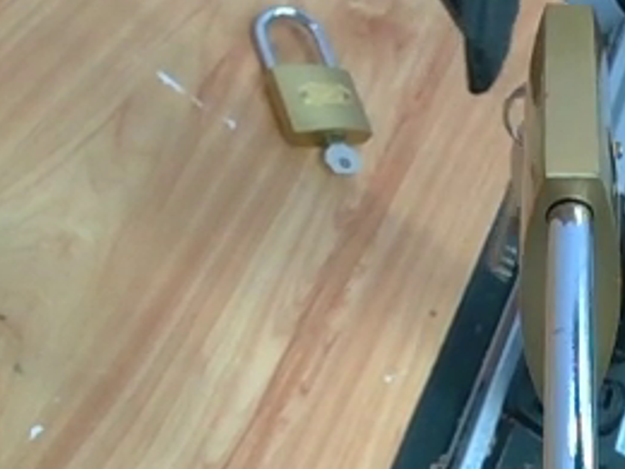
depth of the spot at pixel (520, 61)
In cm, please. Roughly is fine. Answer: 69 cm.
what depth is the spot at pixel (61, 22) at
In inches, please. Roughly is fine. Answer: 21 in.
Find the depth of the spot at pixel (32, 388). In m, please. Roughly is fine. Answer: 0.43 m.
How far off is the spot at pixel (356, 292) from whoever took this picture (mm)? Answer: 529 mm.
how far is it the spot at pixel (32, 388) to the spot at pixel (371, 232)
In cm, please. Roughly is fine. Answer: 19 cm.
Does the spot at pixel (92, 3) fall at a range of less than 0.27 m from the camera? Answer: No.
